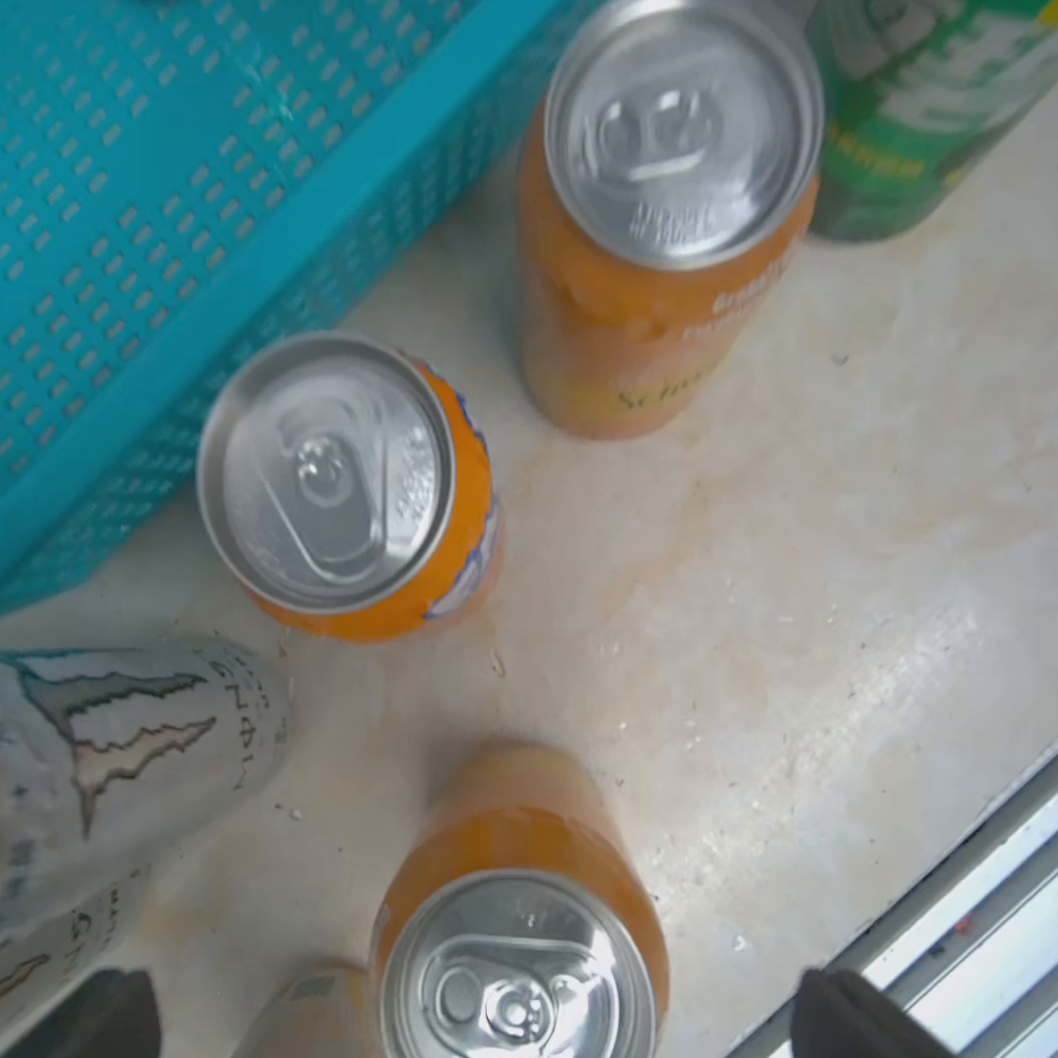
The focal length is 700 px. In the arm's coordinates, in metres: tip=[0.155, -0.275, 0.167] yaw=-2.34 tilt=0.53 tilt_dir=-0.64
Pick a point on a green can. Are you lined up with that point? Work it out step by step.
Green can: pixel (964, 11)
Going straight down, the gripper lands at: (470, 865)
Gap right in the image ≈ 0.107 m
Gap up in the image ≈ 0.169 m
Image right, in the arm's axes = (cos(yaw), sin(yaw)) = (cos(-2.34), sin(-2.34)) = (-0.696, -0.718)
Image up, in the arm's axes = (-sin(yaw), cos(yaw)) = (0.718, -0.696)
Move = gap right * image right + gap up * image up = 0.107 * (-0.696, -0.718) + 0.169 * (0.718, -0.696) = (0.047, -0.194) m
Goal = tip + move = (0.155, -0.275) + (0.047, -0.194) = (0.202, -0.469) m
Distance to move = sqrt(0.047^2 + (-0.194)^2) = 0.200 m
Lined up (within 0.02 m)? 0.200 >= 0.02, so no
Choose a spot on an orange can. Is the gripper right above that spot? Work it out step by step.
Orange can: pixel (670, 155)
Going straight down, the gripper lands at: (470, 865)
Gap right in the image ≈ 0.040 m
Gap up in the image ≈ 0.131 m
Image right, in the arm's axes = (cos(yaw), sin(yaw)) = (cos(-2.34), sin(-2.34)) = (-0.696, -0.718)
Image up, in the arm's axes = (-sin(yaw), cos(yaw)) = (0.718, -0.696)
Move = gap right * image right + gap up * image up = 0.040 * (-0.696, -0.718) + 0.131 * (0.718, -0.696) = (0.066, -0.120) m
Goal = tip + move = (0.155, -0.275) + (0.066, -0.120) = (0.221, -0.395) m
Distance to move = sqrt(0.066^2 + (-0.120)^2) = 0.137 m
Lined up (within 0.02 m)? 0.137 >= 0.02, so no
